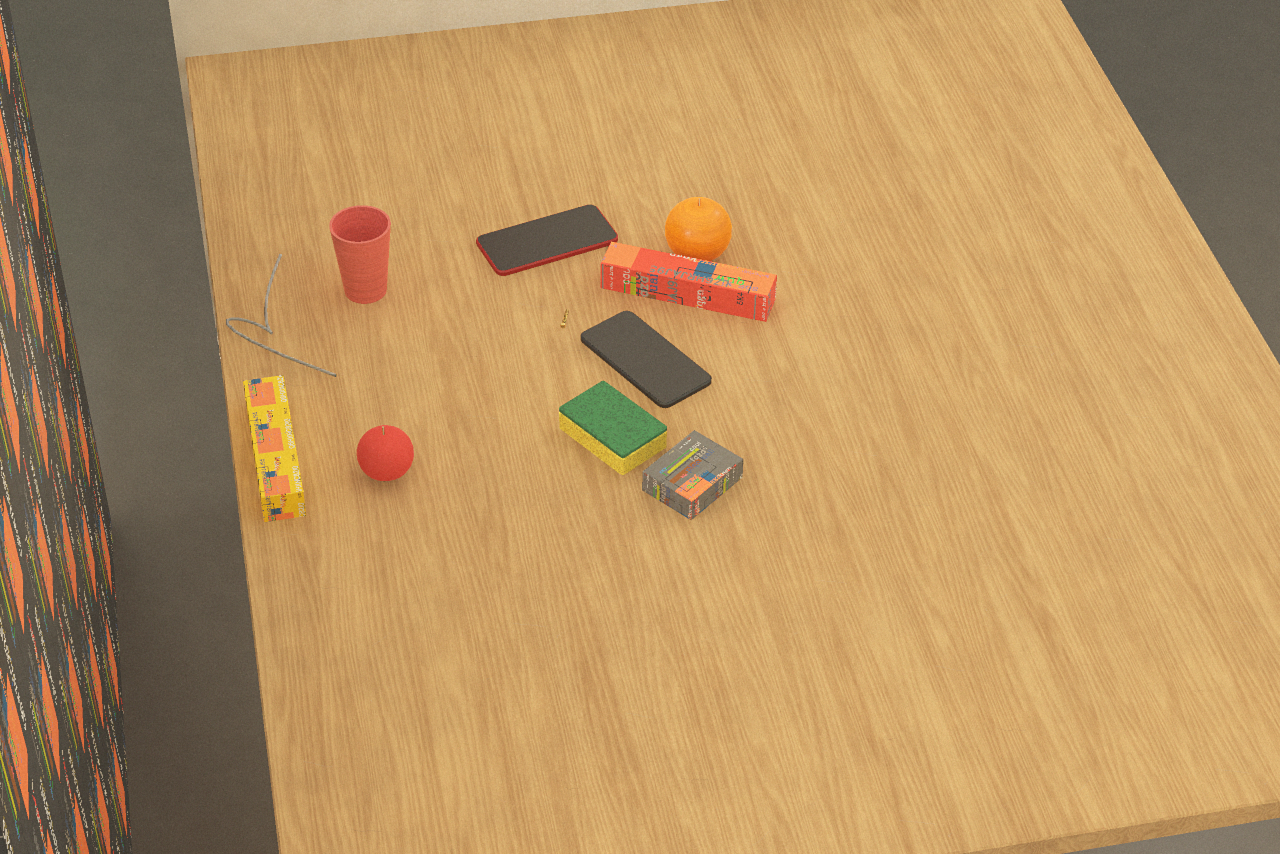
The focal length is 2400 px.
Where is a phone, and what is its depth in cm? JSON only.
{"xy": [546, 240], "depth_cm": 283.1}
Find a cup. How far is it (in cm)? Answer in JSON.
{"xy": [362, 251], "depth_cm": 269.2}
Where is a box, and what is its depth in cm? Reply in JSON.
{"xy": [692, 474], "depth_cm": 251.6}
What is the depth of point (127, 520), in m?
3.657
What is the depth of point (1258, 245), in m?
4.177
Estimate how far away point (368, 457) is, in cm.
251.0
